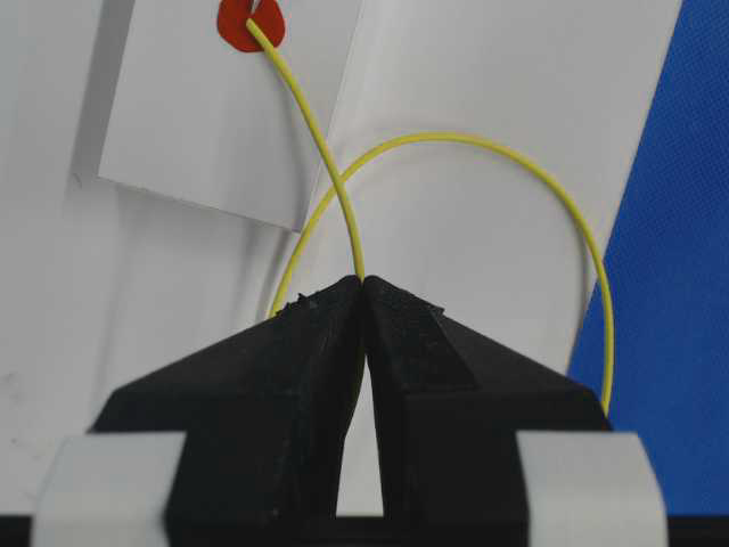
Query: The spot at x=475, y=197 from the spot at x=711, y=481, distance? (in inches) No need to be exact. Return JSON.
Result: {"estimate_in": 5}
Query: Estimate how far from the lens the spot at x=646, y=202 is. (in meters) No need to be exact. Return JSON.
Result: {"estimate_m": 0.22}
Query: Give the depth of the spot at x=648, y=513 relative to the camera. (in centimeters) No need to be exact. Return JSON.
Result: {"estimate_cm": 6}
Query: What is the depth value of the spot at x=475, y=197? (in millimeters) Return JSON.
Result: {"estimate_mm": 219}
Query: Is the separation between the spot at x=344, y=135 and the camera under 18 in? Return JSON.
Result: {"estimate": true}
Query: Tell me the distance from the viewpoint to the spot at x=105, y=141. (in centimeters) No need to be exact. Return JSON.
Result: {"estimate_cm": 18}
